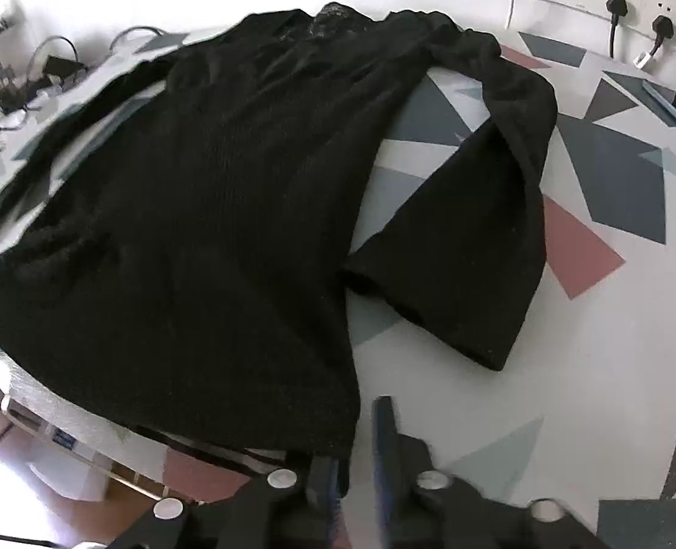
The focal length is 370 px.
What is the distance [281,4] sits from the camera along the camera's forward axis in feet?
1.541

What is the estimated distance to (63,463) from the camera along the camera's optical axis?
22.31 inches

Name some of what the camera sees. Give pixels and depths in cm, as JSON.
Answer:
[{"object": "patterned table", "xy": [635, 352], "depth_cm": 12.3}]

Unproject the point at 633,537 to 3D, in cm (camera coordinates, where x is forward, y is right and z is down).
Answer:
(7.9, 11.1, 9.7)

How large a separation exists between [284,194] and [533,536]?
177 millimetres

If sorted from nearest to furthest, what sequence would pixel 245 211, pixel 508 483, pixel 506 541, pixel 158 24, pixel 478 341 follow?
pixel 506 541, pixel 508 483, pixel 478 341, pixel 245 211, pixel 158 24

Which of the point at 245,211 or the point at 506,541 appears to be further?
the point at 245,211

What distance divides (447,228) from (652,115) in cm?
31.5

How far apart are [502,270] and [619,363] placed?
68 millimetres

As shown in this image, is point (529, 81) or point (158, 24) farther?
point (158, 24)

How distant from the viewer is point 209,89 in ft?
0.929

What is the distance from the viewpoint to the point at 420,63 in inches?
11.39

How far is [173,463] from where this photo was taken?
0.125 metres

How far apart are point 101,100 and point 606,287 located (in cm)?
48.8

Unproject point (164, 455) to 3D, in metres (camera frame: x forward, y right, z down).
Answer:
(0.127, -0.072, 0.072)

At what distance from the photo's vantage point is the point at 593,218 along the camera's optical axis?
170 mm

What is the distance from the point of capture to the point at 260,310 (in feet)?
0.482

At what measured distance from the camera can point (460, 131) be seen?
0.747 feet
